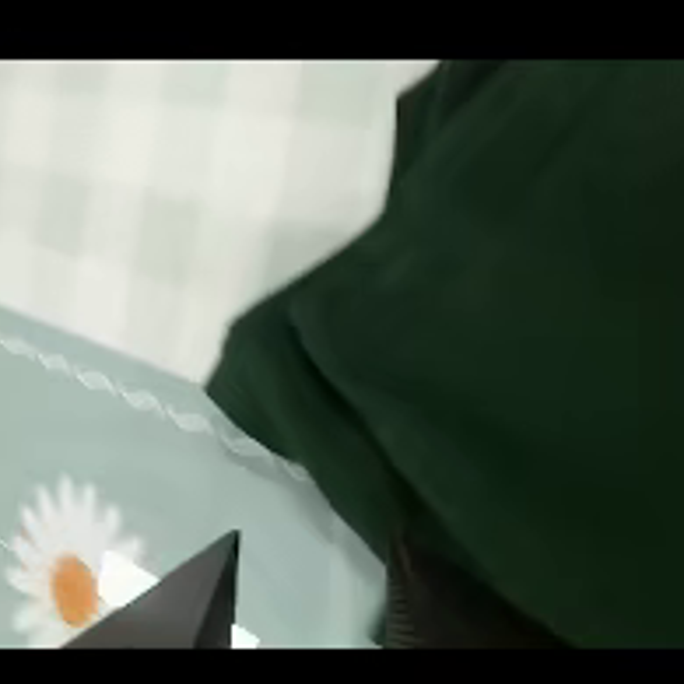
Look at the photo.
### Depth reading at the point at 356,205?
about 31.2 cm

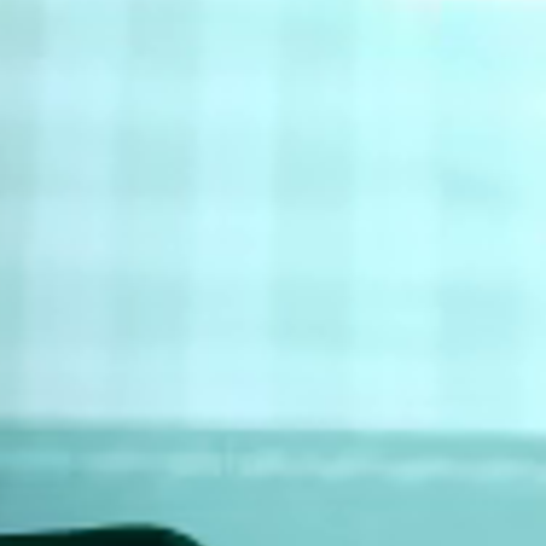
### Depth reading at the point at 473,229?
about 67.5 cm

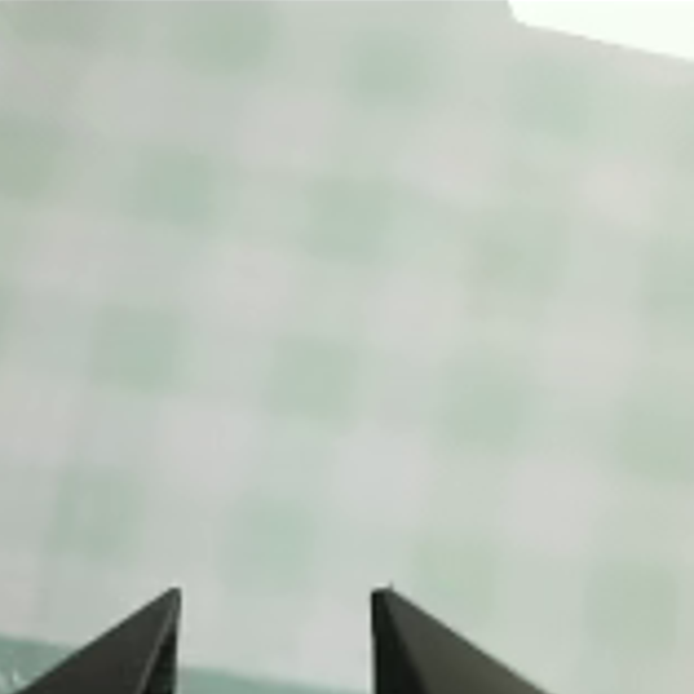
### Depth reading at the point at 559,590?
about 45.0 cm

